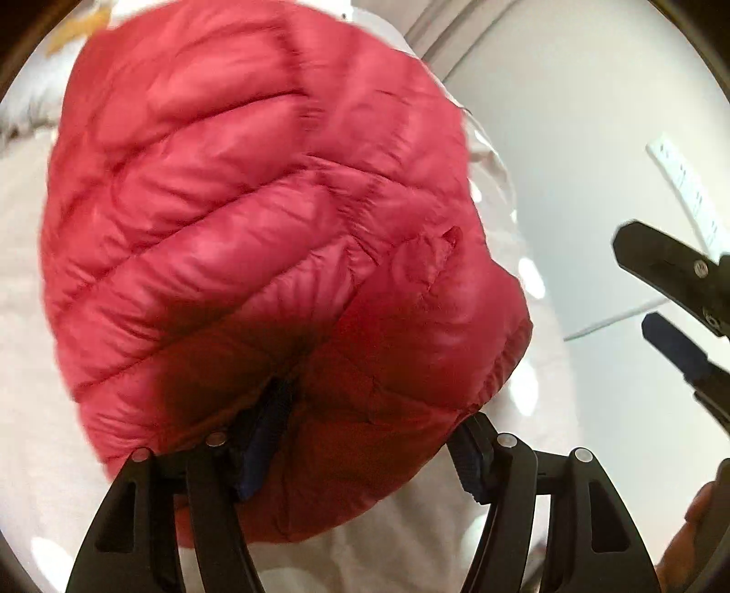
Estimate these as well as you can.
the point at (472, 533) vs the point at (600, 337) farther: The point at (600, 337)
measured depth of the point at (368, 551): 14 cm
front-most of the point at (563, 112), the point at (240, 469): The point at (240, 469)
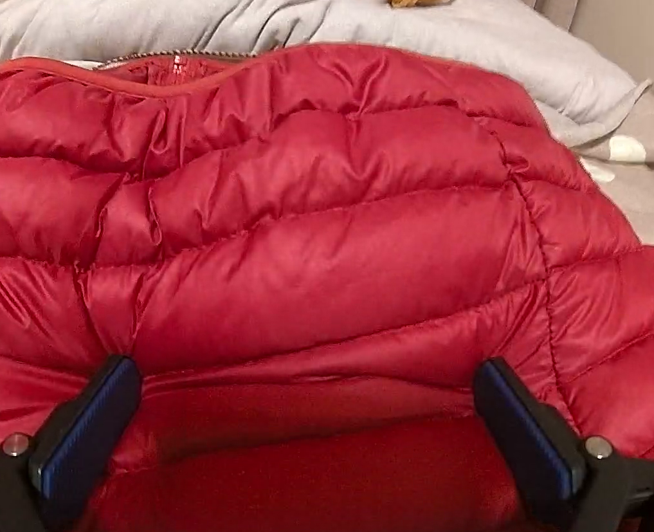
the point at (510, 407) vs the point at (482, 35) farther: The point at (482, 35)
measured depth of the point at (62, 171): 10 cm
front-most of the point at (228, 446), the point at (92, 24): The point at (228, 446)
